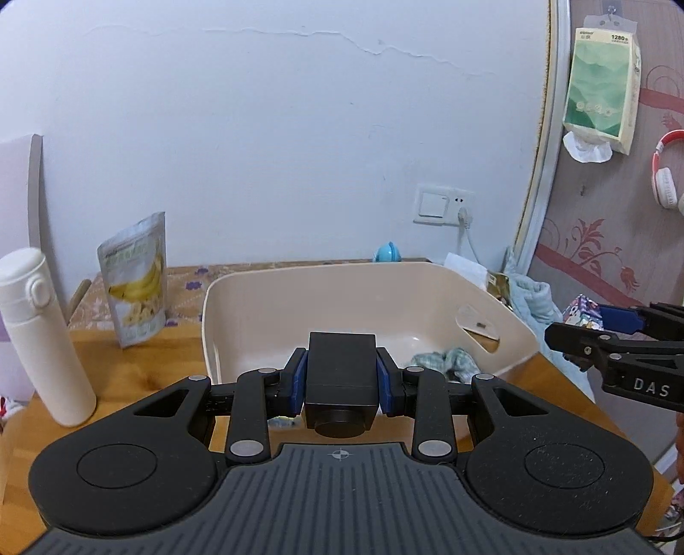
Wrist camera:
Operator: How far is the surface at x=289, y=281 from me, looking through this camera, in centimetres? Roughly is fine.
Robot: 34 centimetres
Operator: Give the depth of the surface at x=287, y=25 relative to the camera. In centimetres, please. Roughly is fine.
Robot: 43 centimetres
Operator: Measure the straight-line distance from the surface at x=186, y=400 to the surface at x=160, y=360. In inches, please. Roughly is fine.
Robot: 13 inches
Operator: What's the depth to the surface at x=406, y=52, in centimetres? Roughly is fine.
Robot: 51 centimetres
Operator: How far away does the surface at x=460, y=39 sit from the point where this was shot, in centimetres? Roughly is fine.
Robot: 53 centimetres
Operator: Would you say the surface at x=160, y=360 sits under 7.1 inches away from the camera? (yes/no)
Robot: No
